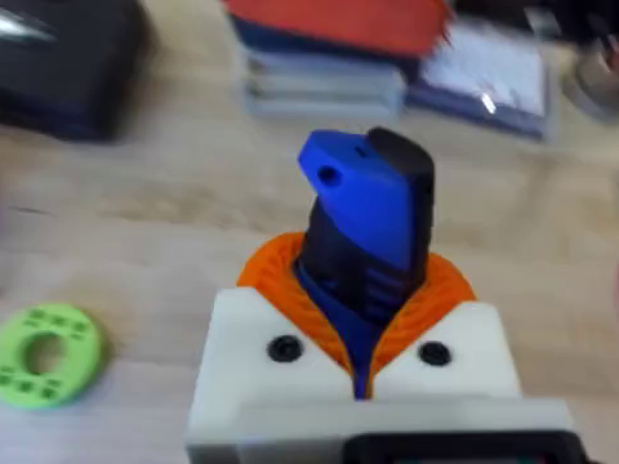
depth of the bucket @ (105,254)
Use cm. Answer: I don't see a bucket.
Quick sanity check: the point at (524,203) more than 90 centimetres out from the camera? True or false? Answer: false
Which object has the greater depth, the point at (503,52) or the disc @ (45,355)? Answer: the point at (503,52)
Length of the straight line joining the point at (38,271) and the point at (396,120)? Use cm. Answer: 41.6 centimetres
